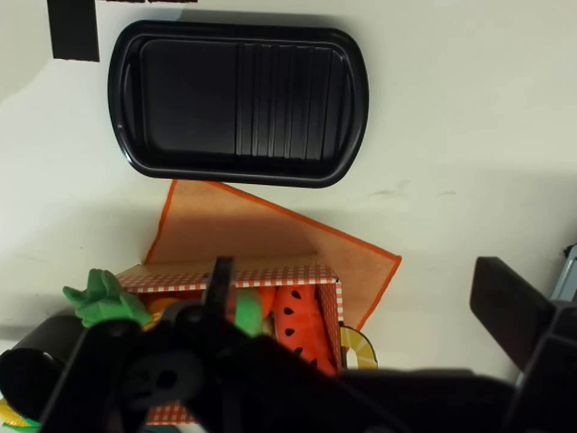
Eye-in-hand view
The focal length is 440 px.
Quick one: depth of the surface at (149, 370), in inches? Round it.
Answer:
Roughly 4 inches.
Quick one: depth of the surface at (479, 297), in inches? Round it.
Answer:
Roughly 6 inches.
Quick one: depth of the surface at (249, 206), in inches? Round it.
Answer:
Roughly 20 inches.
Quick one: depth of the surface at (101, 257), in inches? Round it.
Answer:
Roughly 21 inches.
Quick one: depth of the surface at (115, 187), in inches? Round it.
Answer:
Roughly 20 inches.
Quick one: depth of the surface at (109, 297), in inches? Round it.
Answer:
Roughly 16 inches.
